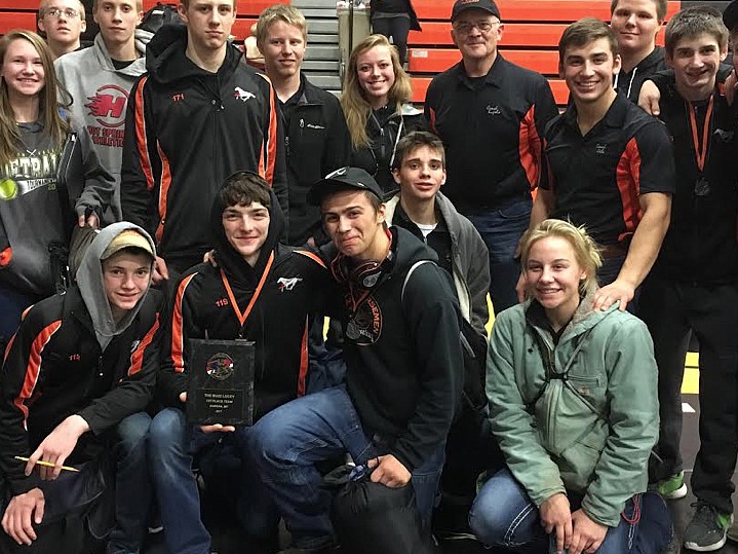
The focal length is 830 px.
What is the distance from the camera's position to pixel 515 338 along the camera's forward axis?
8.93 ft

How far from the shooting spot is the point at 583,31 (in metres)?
2.83

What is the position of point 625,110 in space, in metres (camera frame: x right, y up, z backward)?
(0.90, 0.58, -2.91)

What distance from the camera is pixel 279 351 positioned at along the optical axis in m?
2.90

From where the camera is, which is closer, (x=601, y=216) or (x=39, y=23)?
(x=601, y=216)

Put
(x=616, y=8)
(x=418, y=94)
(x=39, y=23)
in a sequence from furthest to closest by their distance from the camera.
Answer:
(x=418, y=94) > (x=39, y=23) > (x=616, y=8)

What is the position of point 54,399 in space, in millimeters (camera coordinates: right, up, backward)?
(-1049, -408, -2761)

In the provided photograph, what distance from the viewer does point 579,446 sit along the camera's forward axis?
2.64 meters

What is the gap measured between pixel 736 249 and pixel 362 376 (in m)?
1.37

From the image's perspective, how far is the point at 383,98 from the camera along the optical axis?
148 inches

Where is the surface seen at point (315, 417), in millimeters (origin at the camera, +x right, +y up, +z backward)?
(-181, -476, -2813)

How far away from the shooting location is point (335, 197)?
2.68 m

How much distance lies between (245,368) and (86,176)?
1.12 meters

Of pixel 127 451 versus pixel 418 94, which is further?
pixel 418 94

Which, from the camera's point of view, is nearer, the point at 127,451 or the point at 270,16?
the point at 127,451

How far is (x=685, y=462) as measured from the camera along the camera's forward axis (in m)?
3.66

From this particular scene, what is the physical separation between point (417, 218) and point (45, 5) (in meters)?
2.24

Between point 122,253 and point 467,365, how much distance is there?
4.09ft

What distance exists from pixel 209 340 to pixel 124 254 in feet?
1.29

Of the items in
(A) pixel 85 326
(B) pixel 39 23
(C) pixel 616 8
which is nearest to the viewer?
(A) pixel 85 326

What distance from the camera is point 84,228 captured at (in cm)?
303

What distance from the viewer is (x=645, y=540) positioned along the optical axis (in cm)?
265

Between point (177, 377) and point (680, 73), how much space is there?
2.05m
